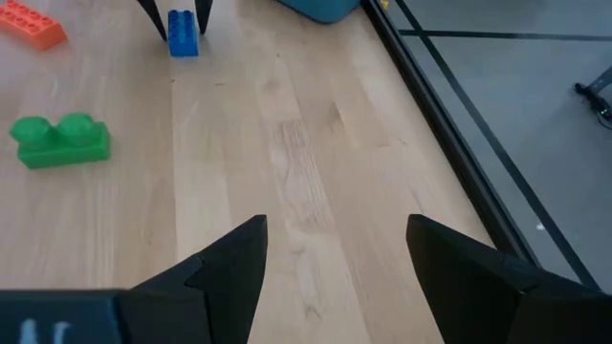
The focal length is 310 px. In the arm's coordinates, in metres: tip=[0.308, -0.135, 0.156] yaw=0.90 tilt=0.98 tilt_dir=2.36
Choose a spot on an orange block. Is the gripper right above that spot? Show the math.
Orange block: at (29, 24)
Spot straight below the gripper: (286, 316)
Offset right in the picture ~ -0.294 m
Offset up in the picture ~ 0.274 m
Picture right, in the arm's axes = (cos(yaw), sin(yaw)) = (cos(0.90), sin(0.90)) = (0.622, 0.783)
Picture up, in the arm's axes = (-sin(yaw), cos(yaw)) = (-0.783, 0.622)
Move = offset right * picture right + offset up * picture up = -0.294 * (0.622, 0.783) + 0.274 * (-0.783, 0.622) = (-0.397, -0.060) m
Goal = tip + move = (0.308, -0.135) + (-0.397, -0.060) = (-0.089, -0.195) m
Distance to move = sqrt((-0.397)**2 + (-0.060)**2) = 0.402 m
Lined up (within 0.02 m)? 0.402 >= 0.02, so no
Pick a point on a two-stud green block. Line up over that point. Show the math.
Two-stud green block: at (73, 142)
Spot straight below the gripper: (286, 316)
Offset right in the picture ~ -0.192 m
Offset up in the picture ~ 0.125 m
Picture right, in the arm's axes = (cos(yaw), sin(yaw)) = (cos(0.90), sin(0.90)) = (0.622, 0.783)
Picture up, in the arm's axes = (-sin(yaw), cos(yaw)) = (-0.783, 0.622)
Move = offset right * picture right + offset up * picture up = -0.192 * (0.622, 0.783) + 0.125 * (-0.783, 0.622) = (-0.217, -0.073) m
Goal = tip + move = (0.308, -0.135) + (-0.217, -0.073) = (0.091, -0.208) m
Distance to move = sqrt((-0.217)**2 + (-0.073)**2) = 0.229 m
Lined up already (within 0.02 m)? 0.229 >= 0.02, so no
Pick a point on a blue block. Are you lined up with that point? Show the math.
Blue block: at (182, 23)
Spot straight below the gripper: (286, 316)
Offset right in the picture ~ -0.145 m
Offset up in the picture ~ 0.318 m
Picture right, in the arm's axes = (cos(yaw), sin(yaw)) = (cos(0.90), sin(0.90)) = (0.622, 0.783)
Picture up, in the arm's axes = (-sin(yaw), cos(yaw)) = (-0.783, 0.622)
Move = offset right * picture right + offset up * picture up = -0.145 * (0.622, 0.783) + 0.318 * (-0.783, 0.622) = (-0.339, 0.084) m
Goal = tip + move = (0.308, -0.135) + (-0.339, 0.084) = (-0.031, -0.051) m
Distance to move = sqrt((-0.339)**2 + 0.084**2) = 0.349 m
Lined up (within 0.02 m)? 0.349 >= 0.02, so no
